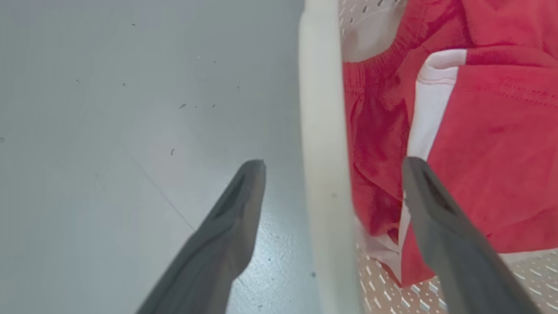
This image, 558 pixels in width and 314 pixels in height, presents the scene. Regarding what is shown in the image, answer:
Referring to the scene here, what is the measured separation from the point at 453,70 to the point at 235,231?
0.436 feet

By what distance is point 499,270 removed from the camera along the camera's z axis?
6.1 cm

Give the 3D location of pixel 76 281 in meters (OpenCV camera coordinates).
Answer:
(-0.129, 0.079, 0.252)

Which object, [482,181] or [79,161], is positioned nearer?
[482,181]

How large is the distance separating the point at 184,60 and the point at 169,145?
5.6cm

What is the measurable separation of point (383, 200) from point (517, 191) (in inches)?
2.96

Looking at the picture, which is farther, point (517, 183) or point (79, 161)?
point (79, 161)

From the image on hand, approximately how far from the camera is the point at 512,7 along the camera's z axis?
143 millimetres

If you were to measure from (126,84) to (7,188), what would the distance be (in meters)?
0.100

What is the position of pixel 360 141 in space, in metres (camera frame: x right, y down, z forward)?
(0.049, -0.010, 0.202)

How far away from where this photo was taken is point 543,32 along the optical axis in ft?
0.478

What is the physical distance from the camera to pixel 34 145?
24.1 cm

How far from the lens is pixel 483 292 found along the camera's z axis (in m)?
0.060

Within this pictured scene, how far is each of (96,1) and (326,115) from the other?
220mm

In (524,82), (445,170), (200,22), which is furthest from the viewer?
(200,22)

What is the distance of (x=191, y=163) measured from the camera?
0.238m

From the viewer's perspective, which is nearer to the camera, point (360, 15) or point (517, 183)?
point (517, 183)

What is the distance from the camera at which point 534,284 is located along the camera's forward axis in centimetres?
19.5

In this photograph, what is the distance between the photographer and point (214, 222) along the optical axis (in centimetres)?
8.6

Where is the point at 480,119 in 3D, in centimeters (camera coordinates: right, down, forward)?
(10.0, -1.8, 15.6)

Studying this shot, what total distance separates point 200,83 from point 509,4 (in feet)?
0.611

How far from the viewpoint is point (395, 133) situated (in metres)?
0.193

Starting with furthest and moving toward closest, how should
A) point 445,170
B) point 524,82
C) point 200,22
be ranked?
point 200,22, point 445,170, point 524,82
